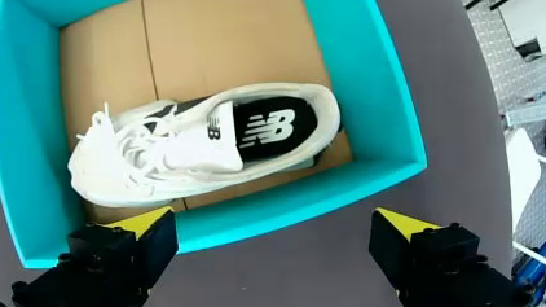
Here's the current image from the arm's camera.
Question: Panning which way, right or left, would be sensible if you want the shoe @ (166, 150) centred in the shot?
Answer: left

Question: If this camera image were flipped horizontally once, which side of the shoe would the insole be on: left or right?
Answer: left

